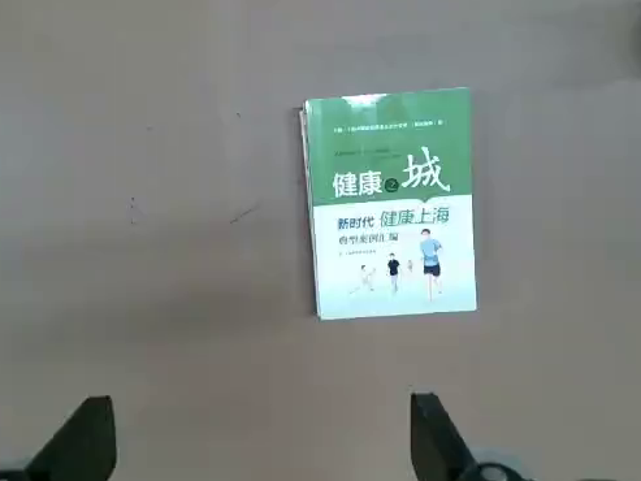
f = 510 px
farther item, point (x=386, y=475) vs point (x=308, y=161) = point (x=386, y=475)
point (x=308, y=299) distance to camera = 23.6 inches
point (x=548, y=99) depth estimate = 22.8 inches
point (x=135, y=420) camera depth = 24.1 inches
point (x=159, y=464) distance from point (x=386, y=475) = 11.1 inches
